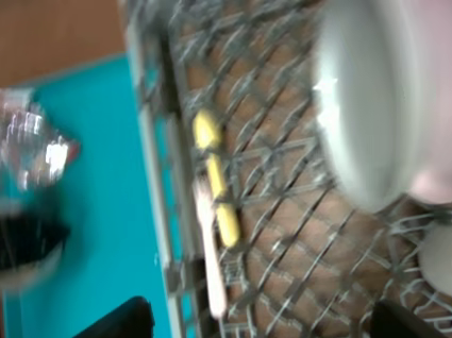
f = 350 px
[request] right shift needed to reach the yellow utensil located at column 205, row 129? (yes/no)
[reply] No.
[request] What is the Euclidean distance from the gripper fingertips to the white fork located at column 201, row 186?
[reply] Approximately 32.0 cm.
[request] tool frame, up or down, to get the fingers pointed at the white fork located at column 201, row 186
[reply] Down.
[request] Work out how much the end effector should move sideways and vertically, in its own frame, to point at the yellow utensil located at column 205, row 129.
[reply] 6.6 cm left, 3.1 cm down.
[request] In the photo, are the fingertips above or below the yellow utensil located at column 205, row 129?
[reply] Below.
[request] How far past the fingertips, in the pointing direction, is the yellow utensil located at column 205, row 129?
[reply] Approximately 31.9 cm.
